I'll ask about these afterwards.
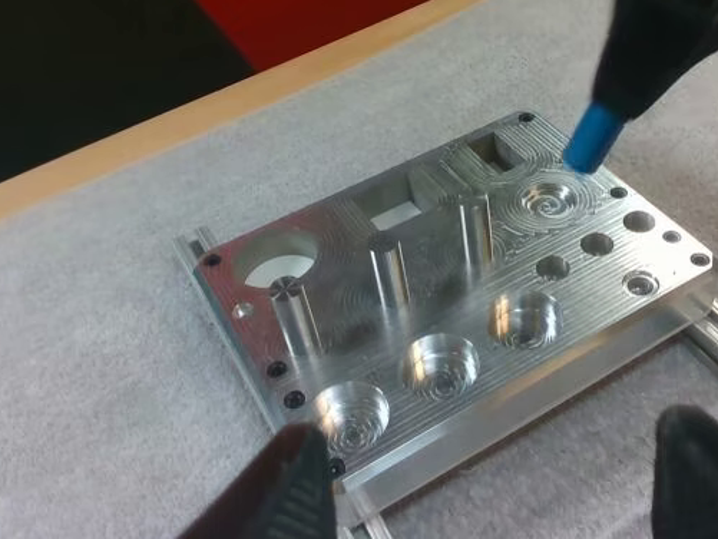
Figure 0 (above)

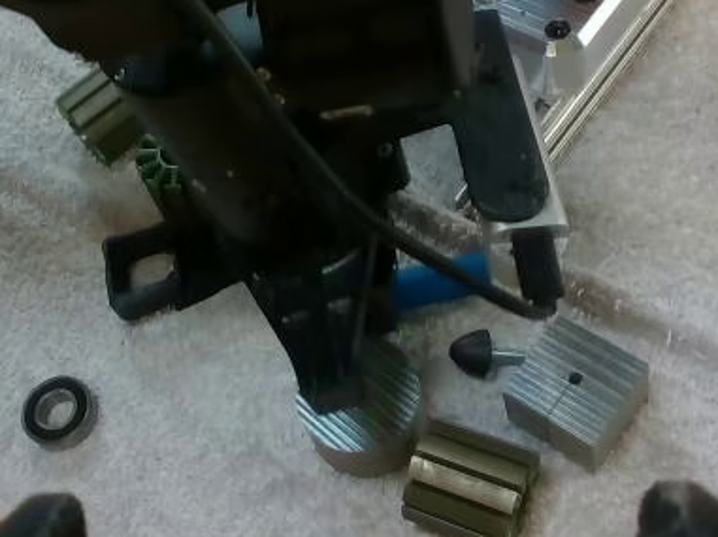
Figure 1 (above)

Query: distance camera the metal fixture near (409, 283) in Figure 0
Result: Somewhere near 48.0 centimeters.
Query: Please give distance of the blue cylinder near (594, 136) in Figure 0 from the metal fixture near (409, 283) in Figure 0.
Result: Roughly 18.6 centimeters.
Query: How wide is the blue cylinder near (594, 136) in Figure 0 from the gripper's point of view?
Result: The blue cylinder near (594, 136) in Figure 0: about 1.4 centimeters.
